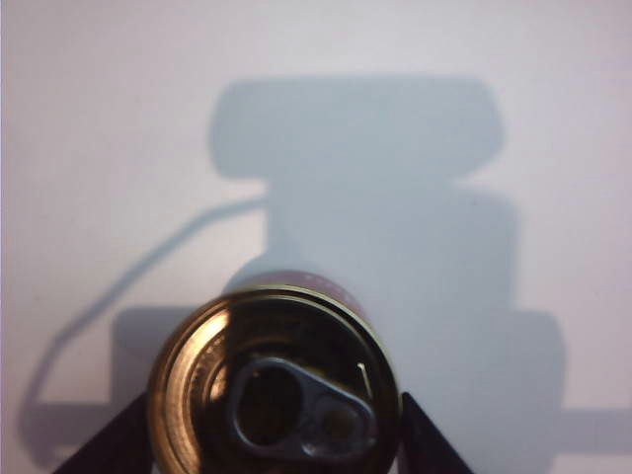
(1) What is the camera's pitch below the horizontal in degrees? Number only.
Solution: 86
